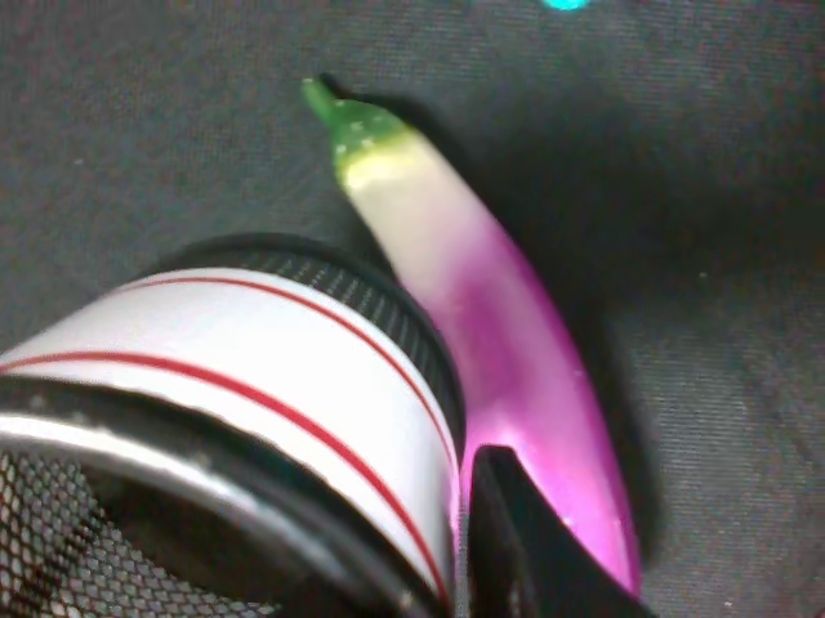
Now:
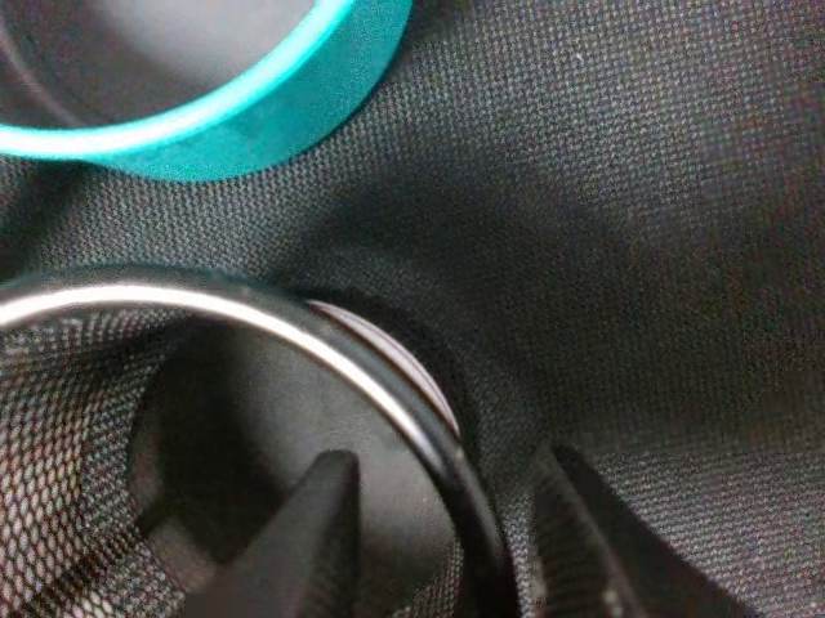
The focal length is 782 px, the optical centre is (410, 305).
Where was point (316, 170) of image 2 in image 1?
out of view
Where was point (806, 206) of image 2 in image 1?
out of view
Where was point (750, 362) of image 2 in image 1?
out of view
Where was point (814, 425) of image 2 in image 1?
out of view
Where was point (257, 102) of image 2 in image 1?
out of view
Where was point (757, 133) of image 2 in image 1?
out of view
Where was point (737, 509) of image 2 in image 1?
out of view
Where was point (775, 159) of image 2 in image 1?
out of view
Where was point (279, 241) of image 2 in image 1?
out of view
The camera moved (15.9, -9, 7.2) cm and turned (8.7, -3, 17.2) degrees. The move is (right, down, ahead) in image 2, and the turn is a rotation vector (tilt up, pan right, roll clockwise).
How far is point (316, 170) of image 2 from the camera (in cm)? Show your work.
Match in image 1: out of view, so can't triangulate
Estimated depth ≈ 17.8 cm
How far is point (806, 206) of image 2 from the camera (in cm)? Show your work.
Match in image 1: out of view, so can't triangulate
Estimated depth ≈ 17.2 cm
